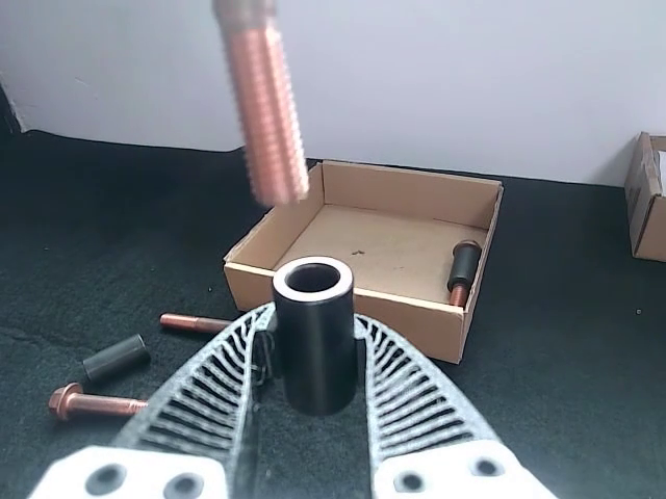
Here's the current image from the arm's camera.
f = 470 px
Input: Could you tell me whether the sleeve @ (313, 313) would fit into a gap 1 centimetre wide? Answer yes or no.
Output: no
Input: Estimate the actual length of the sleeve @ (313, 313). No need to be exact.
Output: 4 centimetres
